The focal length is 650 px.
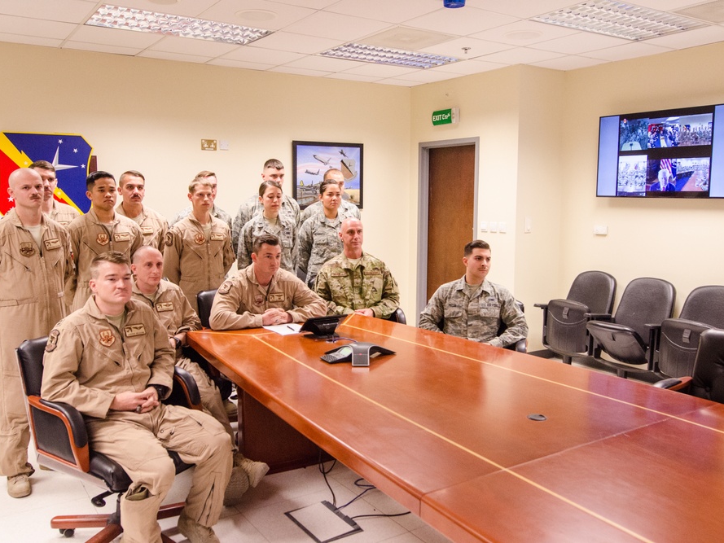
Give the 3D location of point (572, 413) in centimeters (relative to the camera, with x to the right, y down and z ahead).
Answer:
(80, 54, 247)

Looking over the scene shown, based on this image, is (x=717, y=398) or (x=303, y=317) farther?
(x=303, y=317)

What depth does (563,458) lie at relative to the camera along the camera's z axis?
2049 millimetres

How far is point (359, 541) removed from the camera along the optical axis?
3082mm

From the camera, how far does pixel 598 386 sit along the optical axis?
9.26 ft

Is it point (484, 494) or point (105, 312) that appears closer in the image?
point (484, 494)

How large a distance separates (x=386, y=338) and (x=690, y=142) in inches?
134

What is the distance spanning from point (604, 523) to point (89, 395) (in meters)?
2.14

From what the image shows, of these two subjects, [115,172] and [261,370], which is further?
[115,172]

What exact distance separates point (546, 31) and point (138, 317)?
370 centimetres

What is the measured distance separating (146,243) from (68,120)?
64.0 inches

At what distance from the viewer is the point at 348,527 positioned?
3.22 metres

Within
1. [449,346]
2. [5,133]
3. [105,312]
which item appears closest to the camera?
[105,312]

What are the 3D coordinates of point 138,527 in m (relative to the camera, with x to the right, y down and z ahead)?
(-0.91, 1.04, 2.63)

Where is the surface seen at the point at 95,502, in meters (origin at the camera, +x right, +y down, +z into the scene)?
(-1.24, 1.08, 3.02)

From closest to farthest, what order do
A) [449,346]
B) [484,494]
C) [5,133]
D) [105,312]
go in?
[484,494], [105,312], [449,346], [5,133]

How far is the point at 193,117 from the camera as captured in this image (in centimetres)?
629

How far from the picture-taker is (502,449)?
212 cm

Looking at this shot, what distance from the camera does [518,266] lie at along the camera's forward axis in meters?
6.45

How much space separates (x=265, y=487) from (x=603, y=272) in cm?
411

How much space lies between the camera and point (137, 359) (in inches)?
121

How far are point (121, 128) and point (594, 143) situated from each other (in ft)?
14.8

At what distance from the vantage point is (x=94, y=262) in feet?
9.96
